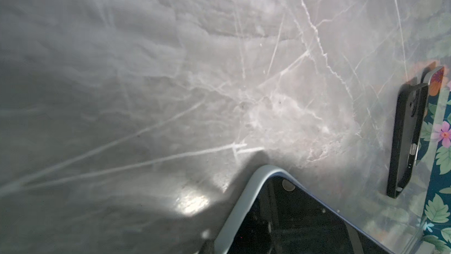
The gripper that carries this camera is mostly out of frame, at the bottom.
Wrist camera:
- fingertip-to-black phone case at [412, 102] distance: 29.3 cm
